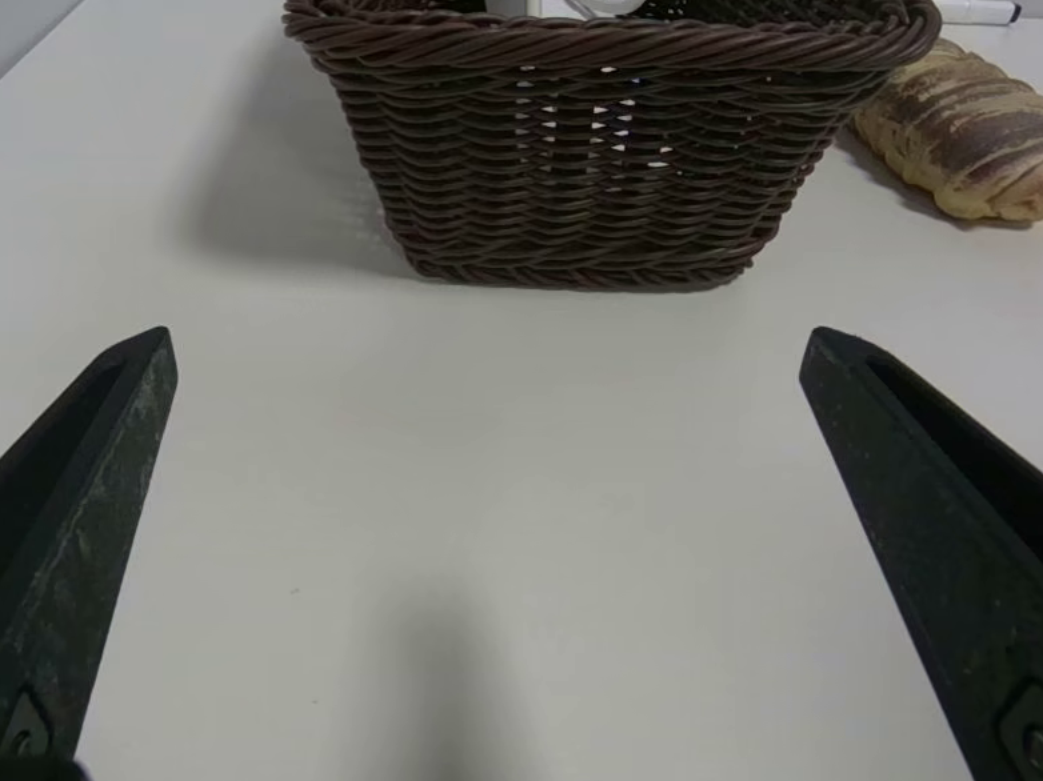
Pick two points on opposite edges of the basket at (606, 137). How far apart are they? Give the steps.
Physical span ≈ 16.5 cm
Edge pixels: (334, 89), (880, 89)
Span in the image = 880 - 334 = 546 px
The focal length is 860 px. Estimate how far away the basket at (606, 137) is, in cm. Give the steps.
Depth = focal length · physical span / span in the image = 860 · 16.5 / 546 = 26.0 cm
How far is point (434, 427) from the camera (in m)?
0.284
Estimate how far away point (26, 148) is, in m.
0.419
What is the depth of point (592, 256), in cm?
31.9
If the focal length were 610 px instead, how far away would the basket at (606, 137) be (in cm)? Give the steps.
Depth = focal length · physical span / span in the image = 610 · 16.5 / 546 = 18.4 cm
